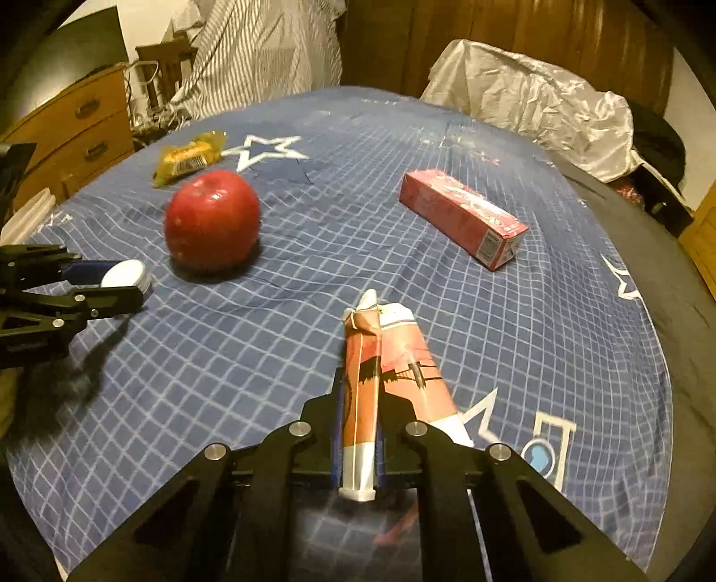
- Compare the depth of the spot at <330, 264> and the crumpled orange carton; which is closer to the camera?
- the crumpled orange carton
